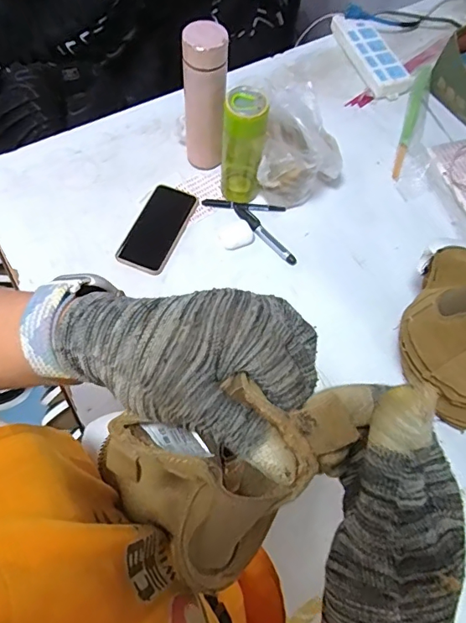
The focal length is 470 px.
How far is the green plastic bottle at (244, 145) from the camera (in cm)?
73.6
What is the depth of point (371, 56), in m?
0.967
